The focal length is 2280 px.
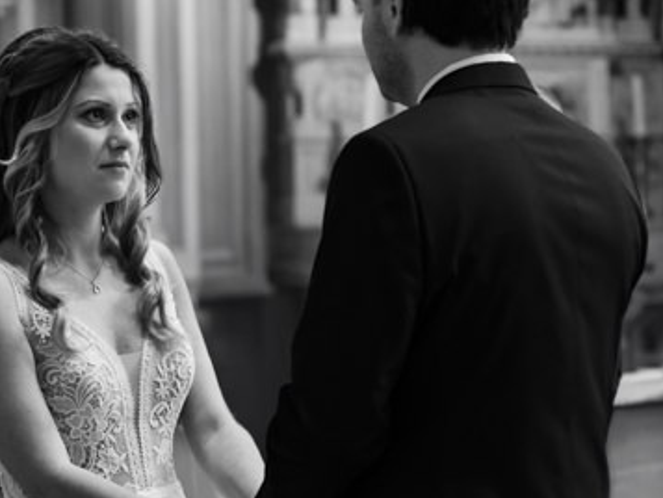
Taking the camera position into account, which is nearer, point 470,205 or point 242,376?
point 470,205

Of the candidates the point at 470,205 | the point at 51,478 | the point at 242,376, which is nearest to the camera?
the point at 470,205

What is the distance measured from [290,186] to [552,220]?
32.9 feet

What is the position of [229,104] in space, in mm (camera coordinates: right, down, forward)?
(-568, -801, 12690)

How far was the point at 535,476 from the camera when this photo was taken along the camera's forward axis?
267 centimetres

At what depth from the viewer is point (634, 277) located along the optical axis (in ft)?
9.37

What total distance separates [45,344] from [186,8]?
9166 mm

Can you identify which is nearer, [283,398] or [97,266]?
[283,398]

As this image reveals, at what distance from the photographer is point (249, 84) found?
12.8m

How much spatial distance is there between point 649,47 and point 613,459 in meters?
6.37

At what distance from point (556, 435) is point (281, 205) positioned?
10.1 metres

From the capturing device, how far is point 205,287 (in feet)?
40.7

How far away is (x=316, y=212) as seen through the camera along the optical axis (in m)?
12.7

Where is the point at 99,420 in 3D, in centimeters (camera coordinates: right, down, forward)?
(-34, 25, 333)

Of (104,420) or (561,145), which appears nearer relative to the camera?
(561,145)

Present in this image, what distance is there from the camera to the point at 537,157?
2.70 m

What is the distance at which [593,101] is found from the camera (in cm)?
1409

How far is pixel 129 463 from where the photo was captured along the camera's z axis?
3.37m

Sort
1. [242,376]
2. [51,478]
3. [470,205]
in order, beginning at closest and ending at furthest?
[470,205] < [51,478] < [242,376]

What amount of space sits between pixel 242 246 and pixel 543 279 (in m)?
10.0

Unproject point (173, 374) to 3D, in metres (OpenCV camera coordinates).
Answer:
(-0.24, 0.19, 3.43)

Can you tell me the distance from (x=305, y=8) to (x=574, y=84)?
2056 millimetres

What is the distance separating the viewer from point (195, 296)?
11884 mm
